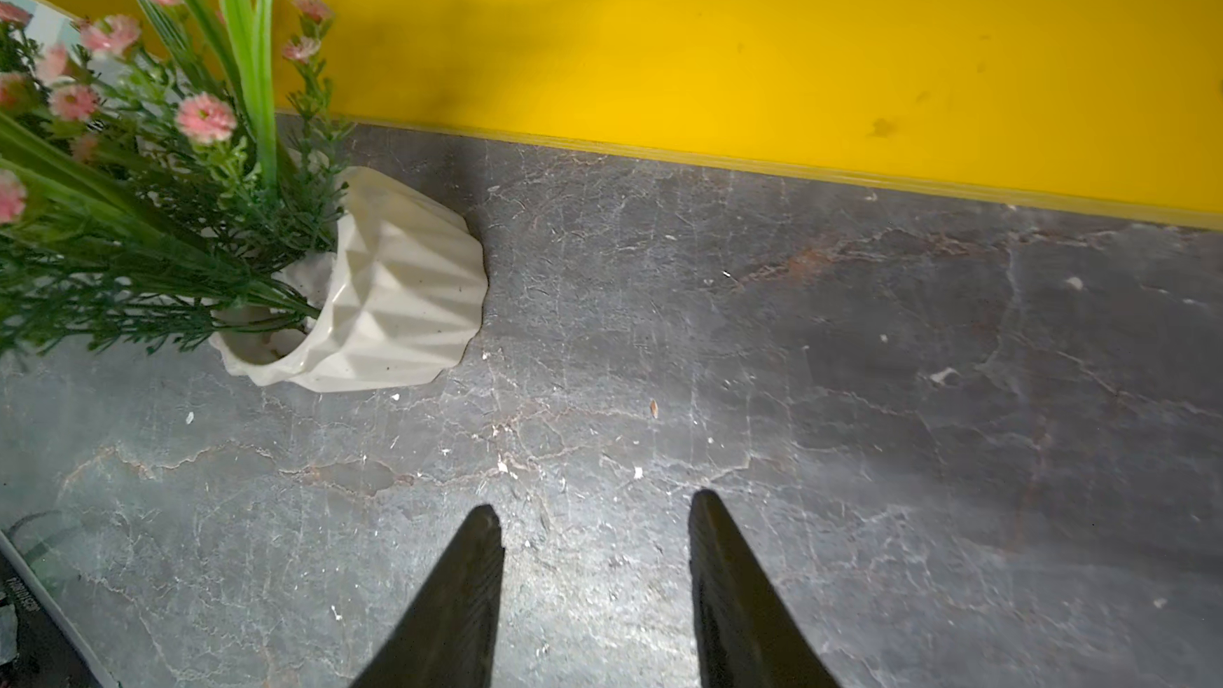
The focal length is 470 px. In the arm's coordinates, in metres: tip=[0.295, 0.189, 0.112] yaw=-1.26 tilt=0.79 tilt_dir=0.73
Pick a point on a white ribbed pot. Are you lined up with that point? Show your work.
White ribbed pot: pixel (397, 324)
Where the gripper would land if lowered vertically: (683, 473)
Error right in the picture ≈ -0.101 m
Error up in the picture ≈ 0.052 m
Picture right, in the arm's axes = (cos(yaw), sin(yaw)) = (cos(-1.26), sin(-1.26)) = (0.306, -0.952)
Picture up, in the arm's axes = (-sin(yaw), cos(yaw)) = (0.952, 0.306)
Move = error right × picture right + error up × picture up = -0.101 × (0.306, -0.952) + 0.052 × (0.952, 0.306) = (0.019, 0.112) m
Goal = tip + move = (0.295, 0.189) + (0.019, 0.112) = (0.314, 0.301) m
Distance to move = √(0.019² + 0.112²) = 0.114 m
Lined up (within 0.02 m)? 0.114 ≥ 0.02, so no
